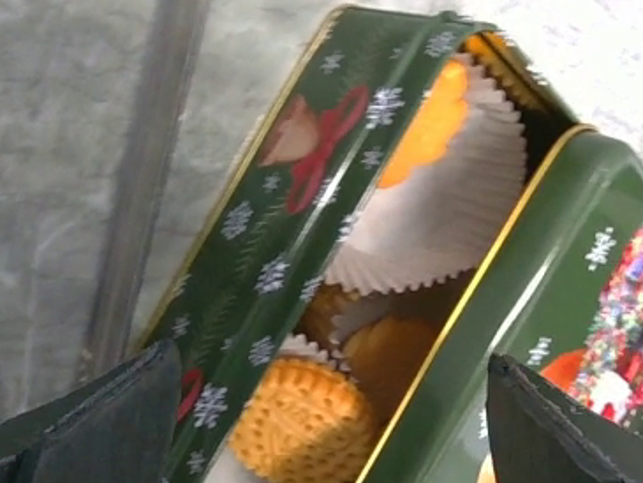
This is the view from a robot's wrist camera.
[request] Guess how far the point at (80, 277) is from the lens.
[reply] Approximately 0.185 m.
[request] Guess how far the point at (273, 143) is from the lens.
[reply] Approximately 0.190 m.
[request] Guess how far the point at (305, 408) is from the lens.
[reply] Approximately 0.196 m.
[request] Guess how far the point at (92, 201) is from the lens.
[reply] Approximately 0.180 m.
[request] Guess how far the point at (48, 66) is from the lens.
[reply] Approximately 0.165 m.
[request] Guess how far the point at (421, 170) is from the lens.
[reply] Approximately 0.203 m.
